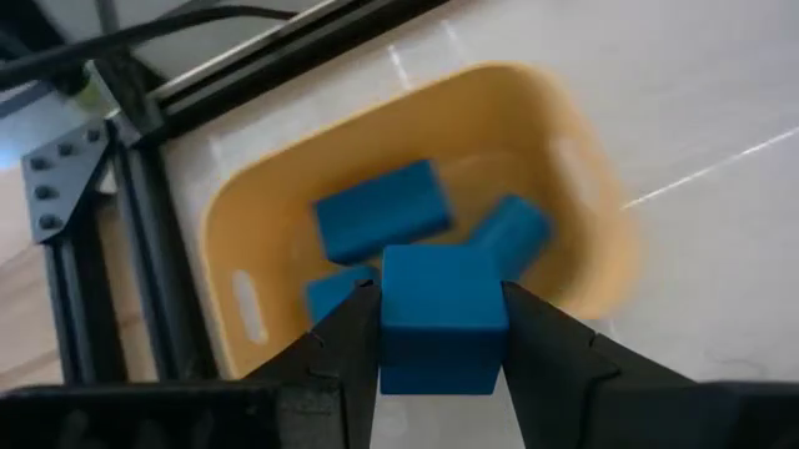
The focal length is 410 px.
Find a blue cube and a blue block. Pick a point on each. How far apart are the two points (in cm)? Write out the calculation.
Blue cube: pixel (442, 307), depth ≈ 10.1 cm
Blue block: pixel (390, 211), depth ≈ 19.9 cm
Gap across the image ≈ 3.2 cm
Depth gap = 19.9 − 10.1 = 9.8 cm
Total distance = √(gap across the image² + depth gap²) = √(3.2² + 9.8²) = 10.3 cm
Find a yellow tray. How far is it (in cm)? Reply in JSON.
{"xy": [492, 122], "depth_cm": 19.5}
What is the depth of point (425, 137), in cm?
19.4
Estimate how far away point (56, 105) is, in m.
0.294
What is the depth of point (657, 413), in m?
0.047
